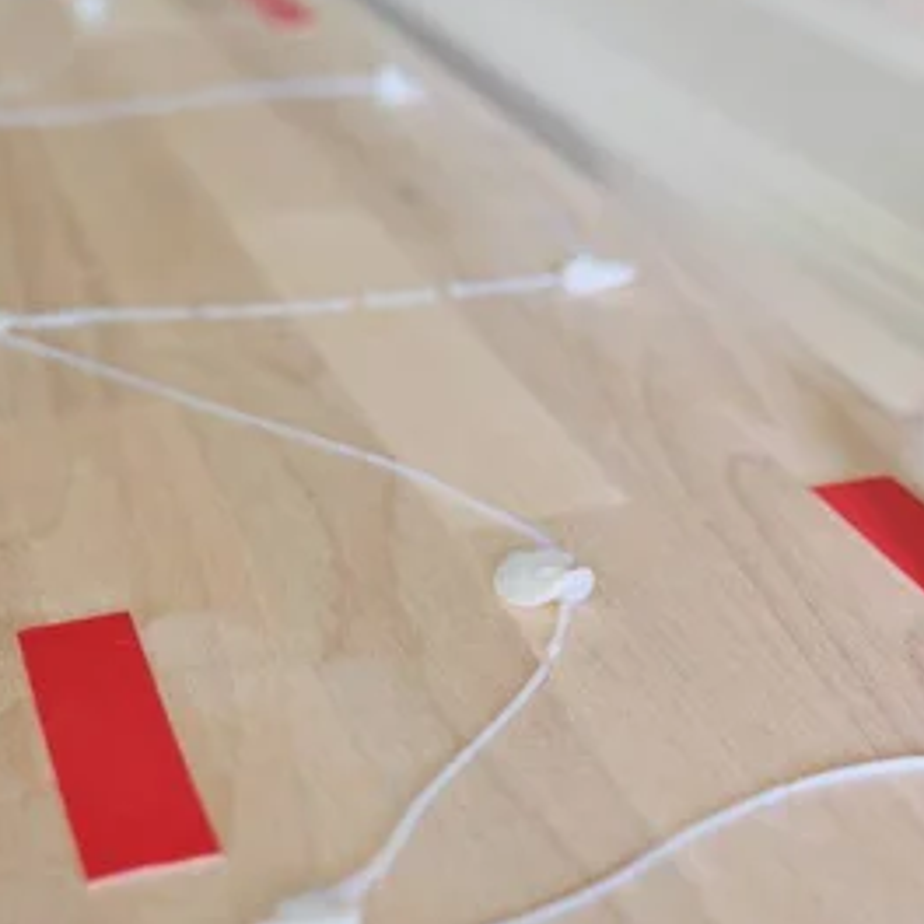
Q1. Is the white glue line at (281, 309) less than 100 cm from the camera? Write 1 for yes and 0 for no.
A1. 1

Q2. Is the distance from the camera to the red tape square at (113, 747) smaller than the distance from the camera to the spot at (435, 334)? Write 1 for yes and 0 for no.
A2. 1

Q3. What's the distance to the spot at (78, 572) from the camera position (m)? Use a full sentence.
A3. The distance from the camera to the spot at (78, 572) is 0.575 m.

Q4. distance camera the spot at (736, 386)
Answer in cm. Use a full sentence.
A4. The depth of the spot at (736, 386) is 66.5 cm.

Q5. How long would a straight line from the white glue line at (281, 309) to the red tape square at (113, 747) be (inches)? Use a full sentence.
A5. Going straight from the white glue line at (281, 309) to the red tape square at (113, 747) covers 7.9 in.

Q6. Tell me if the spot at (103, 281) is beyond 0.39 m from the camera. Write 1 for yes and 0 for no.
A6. 1

